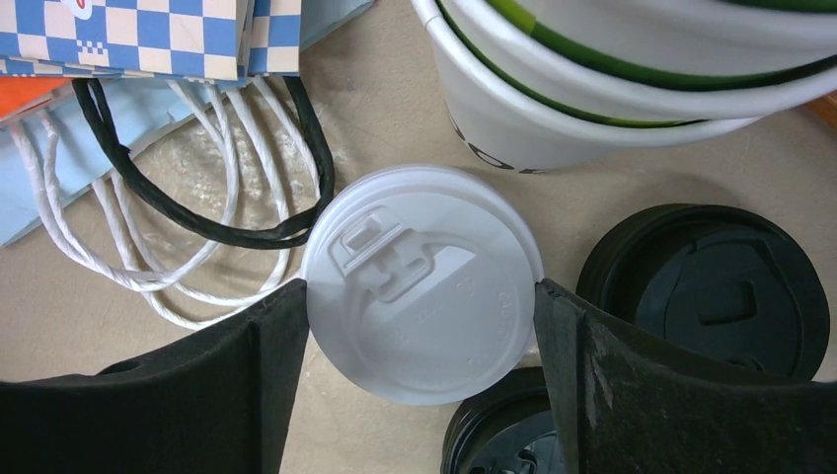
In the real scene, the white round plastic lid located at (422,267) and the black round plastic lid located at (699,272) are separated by 10.1 cm, point to point.
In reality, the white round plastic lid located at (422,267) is 7.6 cm wide.
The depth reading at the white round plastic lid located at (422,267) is 14.4 cm.
